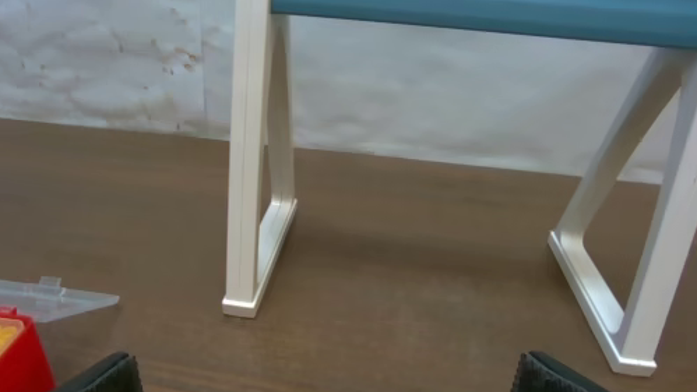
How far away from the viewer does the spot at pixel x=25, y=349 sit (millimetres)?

232

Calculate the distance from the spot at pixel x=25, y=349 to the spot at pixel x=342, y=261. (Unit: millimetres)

243

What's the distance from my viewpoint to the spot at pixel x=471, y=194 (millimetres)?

539

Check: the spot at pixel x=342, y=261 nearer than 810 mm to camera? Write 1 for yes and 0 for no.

1

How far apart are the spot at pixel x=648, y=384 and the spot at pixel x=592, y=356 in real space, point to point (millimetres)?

36

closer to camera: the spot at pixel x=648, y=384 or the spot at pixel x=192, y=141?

spot at pixel x=648, y=384

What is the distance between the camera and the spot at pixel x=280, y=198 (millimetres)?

451

